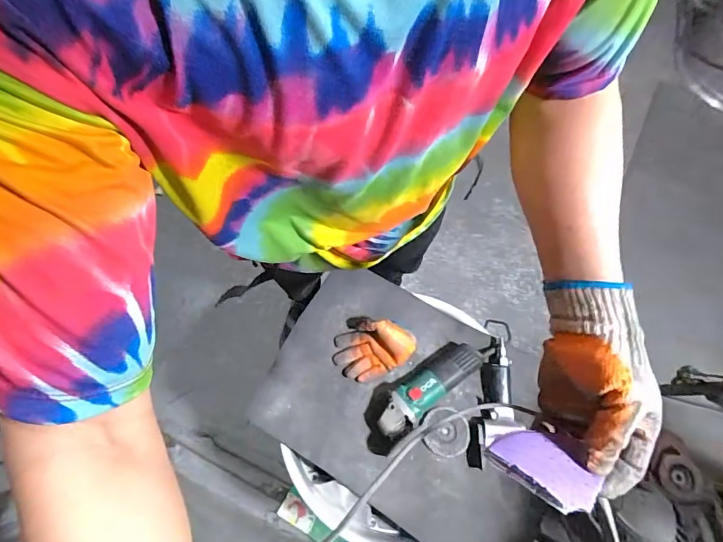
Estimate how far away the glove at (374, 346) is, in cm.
86.8
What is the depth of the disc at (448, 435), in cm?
85.1
